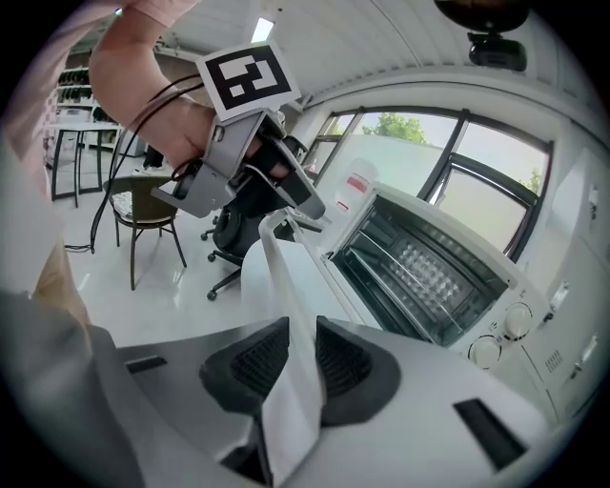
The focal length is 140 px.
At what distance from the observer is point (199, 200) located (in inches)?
4.31

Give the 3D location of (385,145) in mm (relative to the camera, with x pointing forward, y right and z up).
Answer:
(1446, 1019, 1258)

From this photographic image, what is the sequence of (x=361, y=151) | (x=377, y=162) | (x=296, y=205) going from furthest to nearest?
(x=361, y=151)
(x=377, y=162)
(x=296, y=205)

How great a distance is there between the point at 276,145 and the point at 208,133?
0.192ft

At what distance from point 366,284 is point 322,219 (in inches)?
35.84

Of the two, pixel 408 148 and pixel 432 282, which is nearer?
pixel 432 282

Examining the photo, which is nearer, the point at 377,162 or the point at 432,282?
the point at 432,282

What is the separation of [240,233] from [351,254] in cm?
58.3

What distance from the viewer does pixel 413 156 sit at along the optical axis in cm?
116.8

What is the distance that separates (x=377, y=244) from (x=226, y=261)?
1121 mm

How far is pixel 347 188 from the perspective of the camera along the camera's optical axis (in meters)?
1.09

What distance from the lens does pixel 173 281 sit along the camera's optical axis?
72.1 centimetres

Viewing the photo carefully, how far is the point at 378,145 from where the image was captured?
1.52m

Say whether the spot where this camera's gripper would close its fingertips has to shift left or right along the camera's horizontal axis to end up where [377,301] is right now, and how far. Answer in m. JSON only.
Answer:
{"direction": "right", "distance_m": 0.179}

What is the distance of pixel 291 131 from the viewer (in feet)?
10.15

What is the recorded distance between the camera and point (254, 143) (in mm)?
105

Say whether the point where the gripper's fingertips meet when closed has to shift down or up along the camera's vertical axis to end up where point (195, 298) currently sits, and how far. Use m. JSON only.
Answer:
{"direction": "down", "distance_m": 0.276}

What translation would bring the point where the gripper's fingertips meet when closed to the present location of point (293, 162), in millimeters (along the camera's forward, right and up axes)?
(12, -3, 128)

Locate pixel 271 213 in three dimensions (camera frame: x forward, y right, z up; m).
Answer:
(0.182, -0.043, 0.041)

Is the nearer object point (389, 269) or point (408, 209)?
point (408, 209)

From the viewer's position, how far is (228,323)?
73.2 centimetres

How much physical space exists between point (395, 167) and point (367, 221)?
5.050 ft

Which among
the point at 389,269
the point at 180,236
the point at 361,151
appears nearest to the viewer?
the point at 389,269

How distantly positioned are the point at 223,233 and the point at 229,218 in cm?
8.8

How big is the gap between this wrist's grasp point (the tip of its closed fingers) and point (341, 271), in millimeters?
293

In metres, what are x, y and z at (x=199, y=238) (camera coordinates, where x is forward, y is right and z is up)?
(1.139, -0.951, 0.062)

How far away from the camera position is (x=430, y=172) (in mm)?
1021
